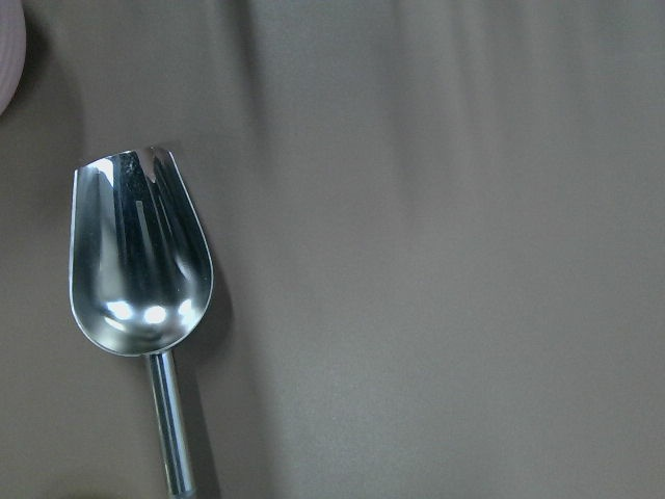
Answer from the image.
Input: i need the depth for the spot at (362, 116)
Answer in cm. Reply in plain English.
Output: In camera coordinates, the spot at (362, 116) has a depth of 35.5 centimeters.
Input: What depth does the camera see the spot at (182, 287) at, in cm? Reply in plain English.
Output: The estimated depth of the spot at (182, 287) from the camera is 32.8 centimeters.
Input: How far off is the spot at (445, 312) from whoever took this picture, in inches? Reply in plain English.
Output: The spot at (445, 312) sits 14.2 inches from the camera.
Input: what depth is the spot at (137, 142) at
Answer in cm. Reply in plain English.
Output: The distance between the lens and the spot at (137, 142) is 35.5 centimeters.
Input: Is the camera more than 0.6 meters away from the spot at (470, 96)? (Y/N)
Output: N
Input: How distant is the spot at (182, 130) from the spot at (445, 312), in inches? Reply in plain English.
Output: Going straight from the spot at (445, 312) to the spot at (182, 130) covers 9.4 inches.
